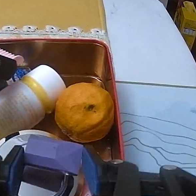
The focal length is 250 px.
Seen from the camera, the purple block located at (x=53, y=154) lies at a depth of 136mm.
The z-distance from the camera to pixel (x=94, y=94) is 205mm.
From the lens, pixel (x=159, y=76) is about 322mm away.
